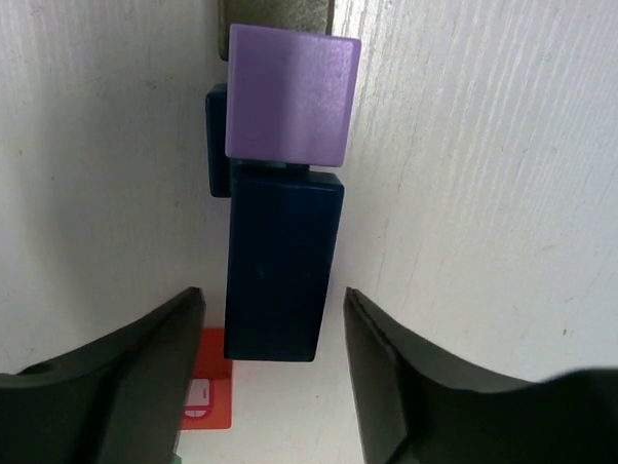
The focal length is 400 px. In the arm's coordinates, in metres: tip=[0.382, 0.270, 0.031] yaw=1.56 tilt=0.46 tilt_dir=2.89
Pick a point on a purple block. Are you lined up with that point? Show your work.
Purple block: at (291, 79)
Spot straight below the gripper: (272, 297)
Offset right in the picture ≈ 0.003 m
Offset up in the picture ≈ 0.075 m
Picture right, in the arm's axes = (cos(yaw), sin(yaw)) = (cos(1.56), sin(1.56)) = (0.011, 1.000)
Picture up, in the arm's axes = (-sin(yaw), cos(yaw)) = (-1.000, 0.011)
Move = offset right × picture right + offset up × picture up = 0.003 × (0.011, 1.000) + 0.075 × (-1.000, 0.011) = (-0.075, 0.004) m
New position = tip + move = (0.382, 0.270) + (-0.075, 0.004) = (0.307, 0.274) m
Length of the move = √((-0.075)² + 0.004²) = 0.075 m
Lined up (within 0.02 m)? 0.075 ≥ 0.02, so no
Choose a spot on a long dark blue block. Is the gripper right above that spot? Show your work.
Long dark blue block: at (285, 210)
Spot straight below the gripper: (272, 297)
Offset right in the picture ≈ 0.002 m
Offset up in the picture ≈ 0.043 m
Picture right, in the arm's axes = (cos(yaw), sin(yaw)) = (cos(1.56), sin(1.56)) = (0.011, 1.000)
Picture up, in the arm's axes = (-sin(yaw), cos(yaw)) = (-1.000, 0.011)
Move = offset right × picture right + offset up × picture up = 0.002 × (0.011, 1.000) + 0.043 × (-1.000, 0.011) = (-0.043, 0.002) m
New position = tip + move = (0.382, 0.270) + (-0.043, 0.002) = (0.339, 0.272) m
Length of the move = √((-0.043)² + 0.002²) = 0.043 m
Lined up (within 0.02 m)? 0.043 ≥ 0.02, so no
